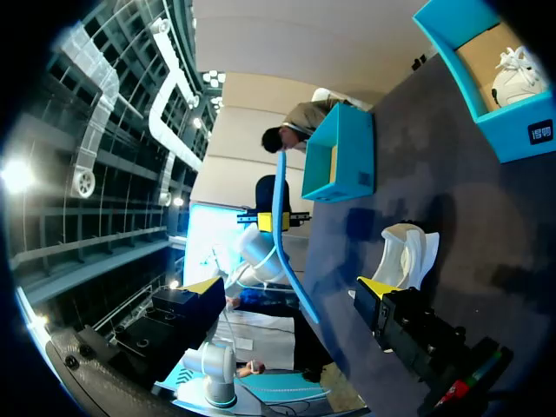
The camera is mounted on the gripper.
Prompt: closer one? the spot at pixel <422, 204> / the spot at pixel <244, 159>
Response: spot at pixel <422, 204>

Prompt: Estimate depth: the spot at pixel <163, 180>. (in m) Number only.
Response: 4.61

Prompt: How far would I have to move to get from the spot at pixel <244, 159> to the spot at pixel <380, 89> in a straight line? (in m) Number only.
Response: 1.81

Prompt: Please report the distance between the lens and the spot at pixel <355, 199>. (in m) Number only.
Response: 0.64

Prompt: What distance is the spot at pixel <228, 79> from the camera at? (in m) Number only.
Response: 1.72

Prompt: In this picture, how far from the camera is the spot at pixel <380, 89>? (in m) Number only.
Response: 1.28

